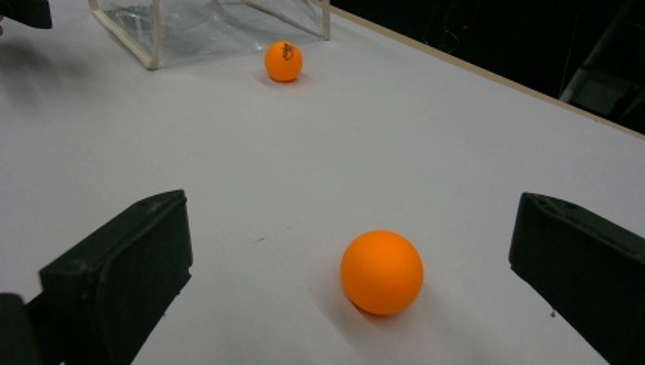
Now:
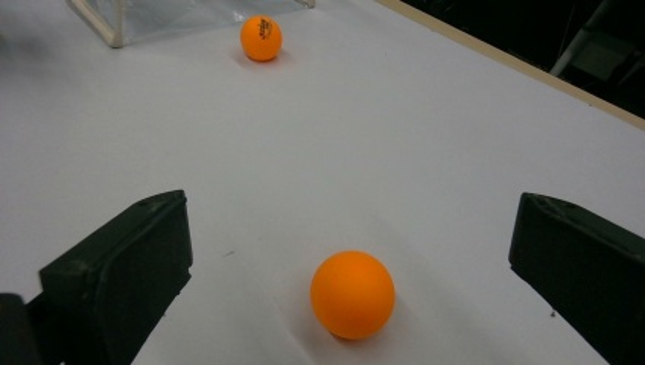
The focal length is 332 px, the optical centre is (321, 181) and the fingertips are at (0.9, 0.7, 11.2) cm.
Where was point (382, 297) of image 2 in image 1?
[412, 272]
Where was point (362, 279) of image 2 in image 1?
[392, 254]
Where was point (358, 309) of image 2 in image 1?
[389, 281]
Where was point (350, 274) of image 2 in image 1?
[380, 250]
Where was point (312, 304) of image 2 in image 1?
[342, 283]
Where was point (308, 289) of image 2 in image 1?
[337, 268]
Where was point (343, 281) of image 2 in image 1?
[373, 257]
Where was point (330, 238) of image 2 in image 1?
[354, 230]
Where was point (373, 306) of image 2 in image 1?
[403, 280]
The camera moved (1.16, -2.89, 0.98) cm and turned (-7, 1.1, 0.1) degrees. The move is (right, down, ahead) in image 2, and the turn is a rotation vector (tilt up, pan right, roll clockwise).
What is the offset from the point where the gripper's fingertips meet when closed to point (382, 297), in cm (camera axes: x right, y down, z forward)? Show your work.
Same point in image 1: (412, 272)
Lens distortion: small
Without the rotation = (412, 272) rotated by (7, -1.1, -0.1) degrees = (403, 229)
Shift in y = 229 - 297 = -68 px
Pixels from centre = 229 - 181 = 48 px
Depth = (focal length × move down - pixels from centre × move ahead) / shift = (332 × (-2.89) - 48 × 0.98) / (-68) = (-959.48 - 47.04) / (-68) = -1006.52 / (-68) = 14.8 cm
Right of the camera = (x - centre x) × depth / focal length = (382 - 321) × 14.8 / 332 = 2.7 cm
Down from the camera = (y - centre y) × depth / focal length = (297 - 181) × 14.8 / 332 = 5.2 cm
Offset = (right, down, depth) - fingertips = (2.7, 5.2, 14.8) - (0.9, 0.7, 11.2) = (1.8, 4.5, 3.6) cm
Would the fingertips close on that exact spot? no
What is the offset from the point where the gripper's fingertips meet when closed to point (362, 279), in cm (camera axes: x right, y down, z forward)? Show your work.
Same point in image 1: (392, 254)
Lens distortion: small
Without the rotation = (392, 254) rotated by (7, -1.1, -0.1) degrees = (384, 212)
Shift in y = 212 - 279 = -67 px
Pixels from centre = 212 - 181 = 31 px
Depth = (focal length × move down - pixels from centre × move ahead) / shift = (332 × (-2.89) - 31 × 0.98) / (-67) = (-959.48 - 30.38) / (-67) = -989.86 / (-67) = 14.8 cm
Right of the camera = (x - centre x) × depth / focal length = (362 - 321) × 14.8 / 332 = 1.8 cm
Down from the camera = (y - centre y) × depth / focal length = (279 - 181) × 14.8 / 332 = 4.4 cm
Offset = (right, down, depth) - fingertips = (1.8, 4.4, 14.8) - (0.9, 0.7, 11.2) = (0.9, 3.7, 3.6) cm
Would the fingertips close on that exact spot? no
